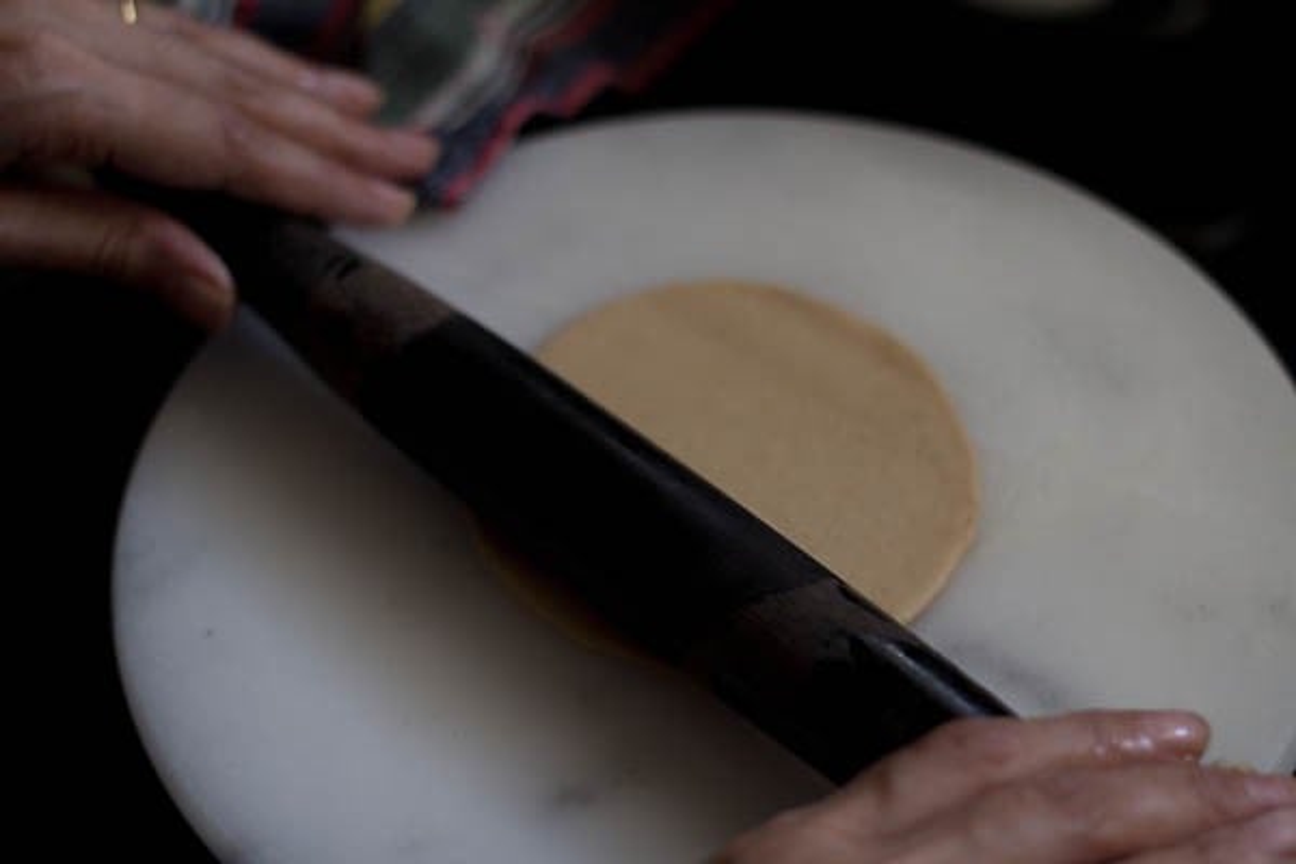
distance from point (78,428) to the wooden rolling pin at (595,497): 222 mm
less depth (point (78,428) vs the wooden rolling pin at (595,497)): the wooden rolling pin at (595,497)
Euclidean distance point (225,599) to the dough at (780,430): 132 mm
